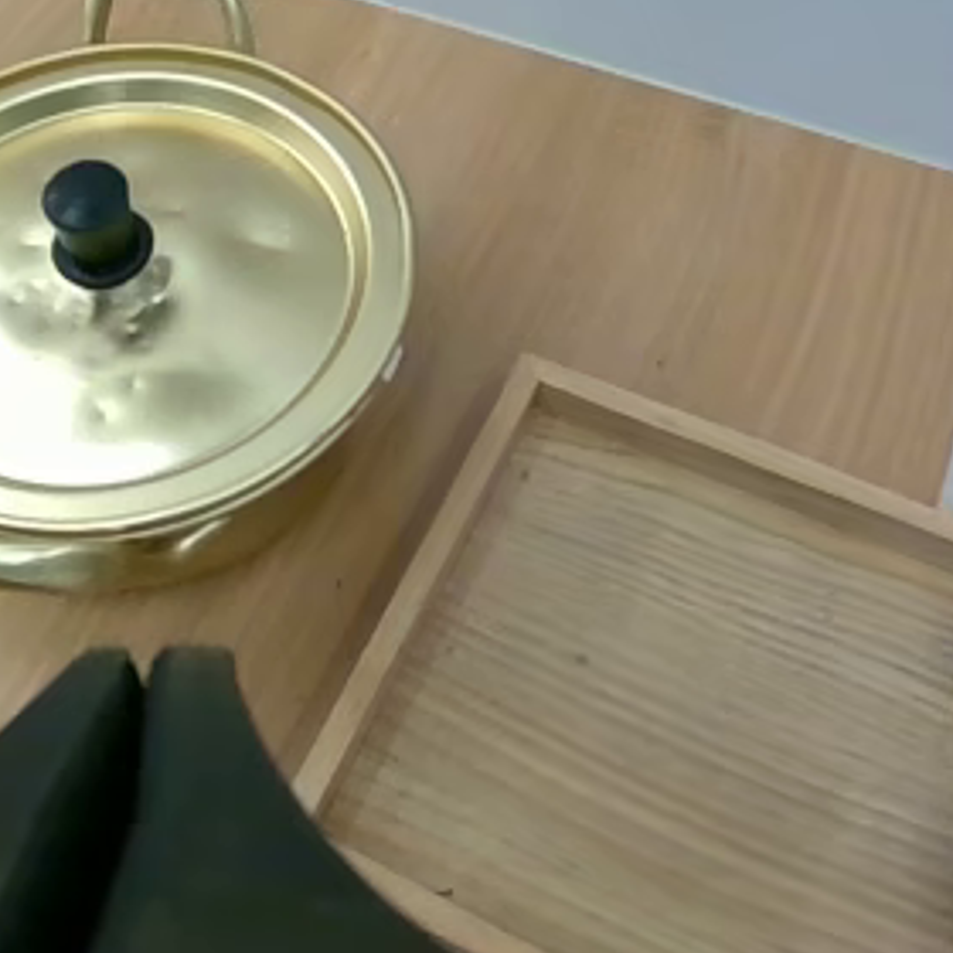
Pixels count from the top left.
Input: If the fingers spread to 0.0096m, is the black knob too wide for them? Answer in JSON.
Output: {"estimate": true}
Input: If the black knob seen at (x=103, y=239) had to go to where the wooden tray seen at (x=655, y=743) is, what would the move be in the camera's left/right, up/down and forward/back directions? [metres] Count left and up and forward as positive. Answer in JSON.
Output: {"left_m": -0.143, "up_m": -0.131, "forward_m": -0.004}
